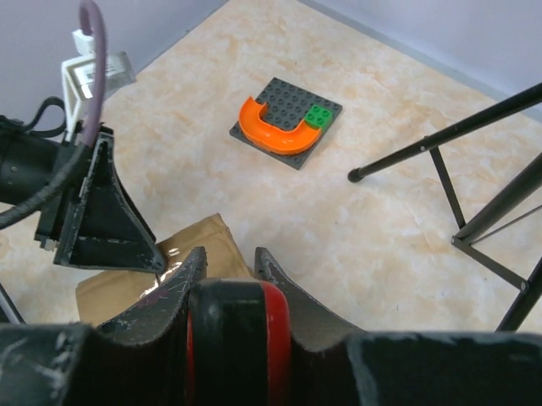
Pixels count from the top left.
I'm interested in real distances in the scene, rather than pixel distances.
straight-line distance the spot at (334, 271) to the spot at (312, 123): 216 millimetres
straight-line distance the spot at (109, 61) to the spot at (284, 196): 318 millimetres
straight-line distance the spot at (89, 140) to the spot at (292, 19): 561 millimetres
